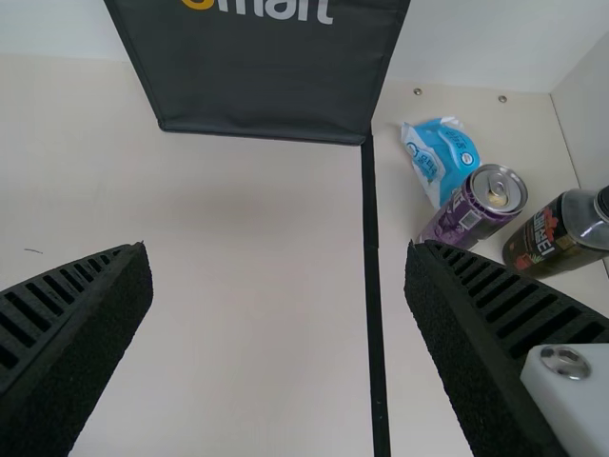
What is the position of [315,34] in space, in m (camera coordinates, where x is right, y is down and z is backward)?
(0.010, -0.198, -0.381)

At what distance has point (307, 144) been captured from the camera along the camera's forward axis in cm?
52.6

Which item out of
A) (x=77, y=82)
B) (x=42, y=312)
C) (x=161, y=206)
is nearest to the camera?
(x=42, y=312)

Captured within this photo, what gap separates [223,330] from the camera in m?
0.413

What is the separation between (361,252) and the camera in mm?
464

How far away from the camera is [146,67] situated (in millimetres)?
421

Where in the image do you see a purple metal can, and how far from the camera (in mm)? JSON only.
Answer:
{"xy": [467, 215], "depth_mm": 352}

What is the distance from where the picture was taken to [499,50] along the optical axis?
0.541 metres

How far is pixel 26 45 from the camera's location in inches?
21.50

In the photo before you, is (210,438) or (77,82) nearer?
(210,438)

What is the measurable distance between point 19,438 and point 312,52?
410 mm

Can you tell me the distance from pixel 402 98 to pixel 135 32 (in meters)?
0.381

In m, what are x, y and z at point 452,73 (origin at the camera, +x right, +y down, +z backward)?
(0.230, -0.241, -0.580)

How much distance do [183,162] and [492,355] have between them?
1.596ft

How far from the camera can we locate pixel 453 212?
1.223 ft

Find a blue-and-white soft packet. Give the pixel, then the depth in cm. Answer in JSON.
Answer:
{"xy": [442, 158], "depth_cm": 47.2}

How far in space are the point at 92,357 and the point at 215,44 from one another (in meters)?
0.388

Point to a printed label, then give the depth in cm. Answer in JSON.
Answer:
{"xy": [557, 237], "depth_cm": 38.0}

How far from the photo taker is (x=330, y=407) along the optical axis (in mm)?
389

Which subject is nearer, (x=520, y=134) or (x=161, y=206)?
(x=161, y=206)
